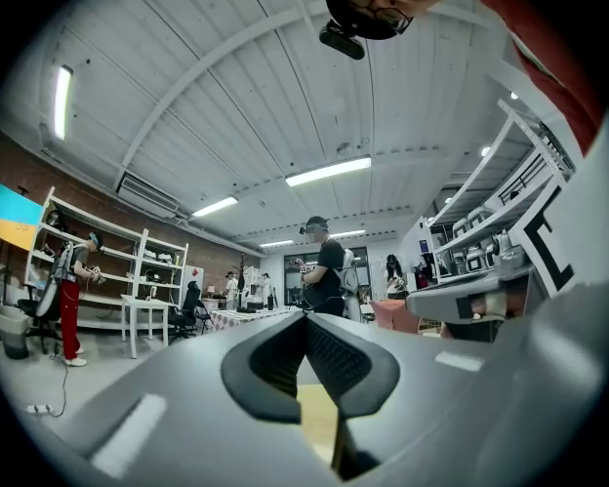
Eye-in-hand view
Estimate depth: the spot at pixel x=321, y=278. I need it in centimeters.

123.6 cm

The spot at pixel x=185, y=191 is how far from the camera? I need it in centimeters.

232.2 cm

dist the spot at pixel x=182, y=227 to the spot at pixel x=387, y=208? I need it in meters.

5.148 m

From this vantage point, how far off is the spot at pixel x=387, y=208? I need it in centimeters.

334.7 cm

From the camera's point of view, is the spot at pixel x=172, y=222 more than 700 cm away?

no

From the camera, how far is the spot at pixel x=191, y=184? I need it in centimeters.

219.0 cm

